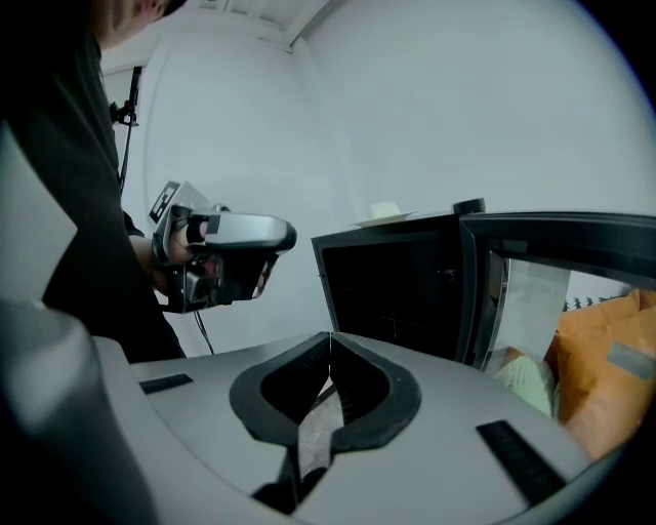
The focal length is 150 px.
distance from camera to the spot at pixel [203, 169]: 473 mm
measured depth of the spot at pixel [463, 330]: 140 mm
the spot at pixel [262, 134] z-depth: 618 mm
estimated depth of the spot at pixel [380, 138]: 639 mm
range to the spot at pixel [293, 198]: 737 mm
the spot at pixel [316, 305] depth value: 816 mm
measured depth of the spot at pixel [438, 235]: 194 mm
